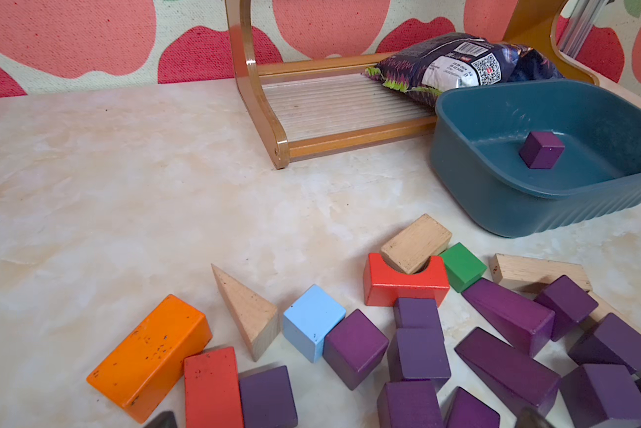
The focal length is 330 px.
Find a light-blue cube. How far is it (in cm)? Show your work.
Location: (313, 313)
Edge pixels: (293, 345), (333, 299)
Size in the image = √((333 - 293)² + (345 - 299)²) = 61 px
Physical size ≈ 3.8 cm
Depth = focal length × physical size / size in the image = 330 × 3.8 / 61 = 20.6 cm
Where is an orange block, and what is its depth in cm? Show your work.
Location: (143, 367)
Edge pixels: (129, 334), (180, 376)
Size in the image = √((180 - 129)² + (376 - 334)²) = 66 px
Physical size ≈ 3.7 cm
Depth = focal length × physical size / size in the image = 330 × 3.7 / 66 = 18.5 cm
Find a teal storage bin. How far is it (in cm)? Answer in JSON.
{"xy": [625, 151], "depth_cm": 36.1}
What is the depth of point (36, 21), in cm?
37.7
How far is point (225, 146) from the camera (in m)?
0.361
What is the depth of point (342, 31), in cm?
52.1
